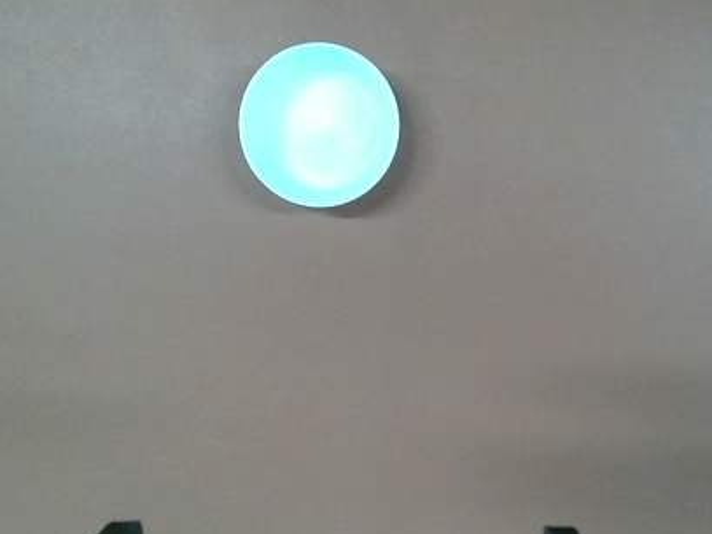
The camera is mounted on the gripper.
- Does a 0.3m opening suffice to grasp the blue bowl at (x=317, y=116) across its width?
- yes
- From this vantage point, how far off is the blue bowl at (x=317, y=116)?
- roughly 21.1in
